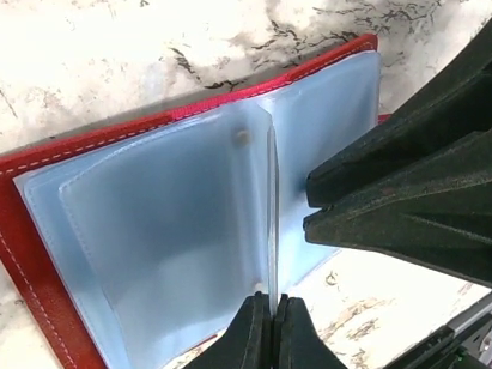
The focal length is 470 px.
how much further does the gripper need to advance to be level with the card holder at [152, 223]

2.6 centimeters

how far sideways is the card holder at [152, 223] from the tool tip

left by 4.2 centimeters

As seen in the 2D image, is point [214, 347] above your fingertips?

no

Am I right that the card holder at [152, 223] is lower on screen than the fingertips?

no

